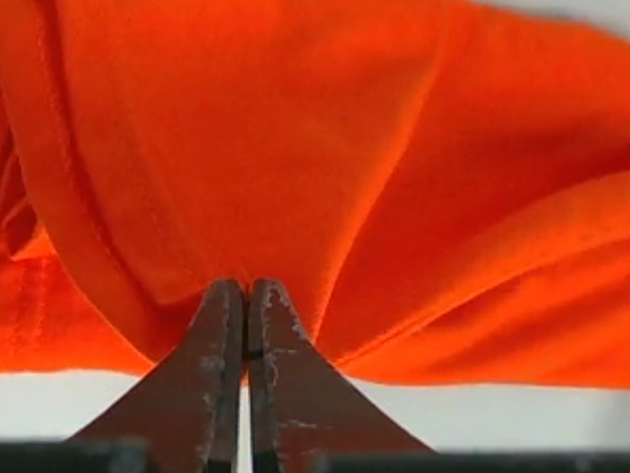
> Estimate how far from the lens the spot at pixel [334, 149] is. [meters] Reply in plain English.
The depth of the spot at pixel [334, 149] is 0.27m.
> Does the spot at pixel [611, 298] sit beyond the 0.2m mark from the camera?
yes
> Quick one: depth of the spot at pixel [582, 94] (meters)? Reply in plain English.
The spot at pixel [582, 94] lies at roughly 0.34m from the camera.
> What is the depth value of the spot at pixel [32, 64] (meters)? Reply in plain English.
From the look of it, the spot at pixel [32, 64] is 0.20m from the camera.
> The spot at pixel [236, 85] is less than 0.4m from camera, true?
yes
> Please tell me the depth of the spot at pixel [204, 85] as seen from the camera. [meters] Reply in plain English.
The photo places the spot at pixel [204, 85] at a depth of 0.24m.
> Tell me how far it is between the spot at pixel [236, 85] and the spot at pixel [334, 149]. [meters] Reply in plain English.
Going straight from the spot at pixel [236, 85] to the spot at pixel [334, 149] covers 0.04m.
